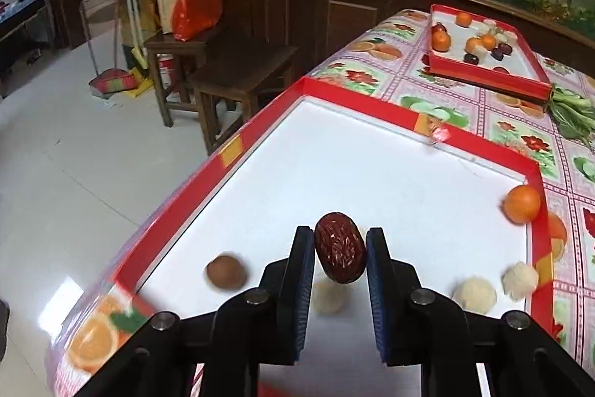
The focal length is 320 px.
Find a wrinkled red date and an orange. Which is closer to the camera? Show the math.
Wrinkled red date: pixel (338, 243), depth ≈ 11.7 cm
Orange: pixel (523, 201), depth ≈ 22.9 cm
Compare the depths: 11.7 < 22.9
Closer: wrinkled red date
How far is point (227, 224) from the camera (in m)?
0.214
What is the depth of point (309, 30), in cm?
142.0
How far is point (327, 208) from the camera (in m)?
0.236
